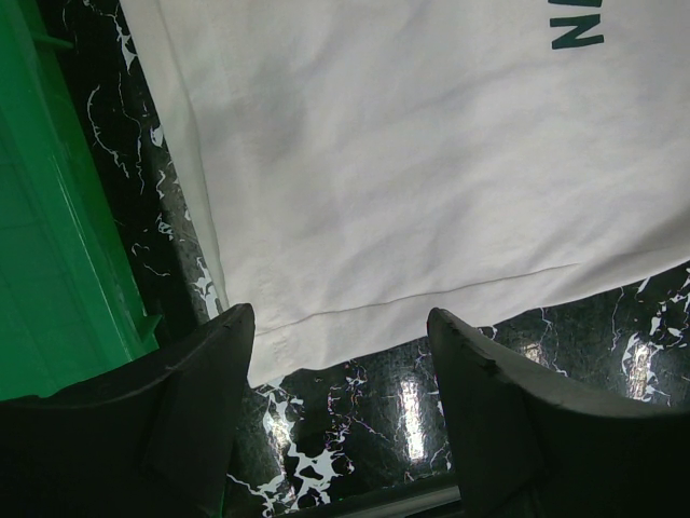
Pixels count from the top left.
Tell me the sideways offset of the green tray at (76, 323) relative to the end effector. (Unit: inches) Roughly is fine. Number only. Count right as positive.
-5
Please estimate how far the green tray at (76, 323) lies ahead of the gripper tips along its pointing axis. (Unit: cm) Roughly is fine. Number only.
3
